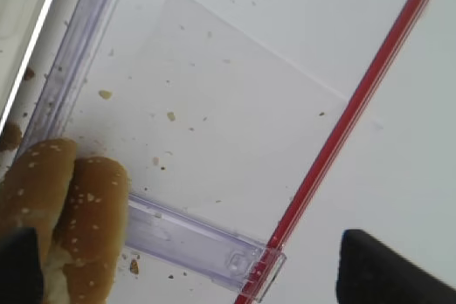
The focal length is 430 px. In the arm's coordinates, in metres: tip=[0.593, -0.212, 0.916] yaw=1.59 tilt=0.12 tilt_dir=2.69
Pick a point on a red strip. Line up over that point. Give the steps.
Red strip: at (346, 124)
Where the gripper would land: (174, 134)
Error right in the image ~ 0.109 m
Error up in the image ~ 0.004 m
Image right, in the arm's axes = (cos(yaw), sin(yaw)) = (cos(1.59), sin(1.59)) = (-0.019, 1.000)
Image up, in the arm's axes = (-sin(yaw), cos(yaw)) = (-1.000, -0.019)
Move = error right * image right + error up * image up = 0.109 * (-0.019, 1.000) + 0.004 * (-1.000, -0.019) = (-0.006, 0.109) m
Goal = tip + move = (0.593, -0.212) + (-0.006, 0.109) = (0.587, -0.103) m
Distance to move = sqrt((-0.006)**2 + 0.109**2) = 0.109 m
Lined up already (within 0.02 m)? 0.109 >= 0.02, so no
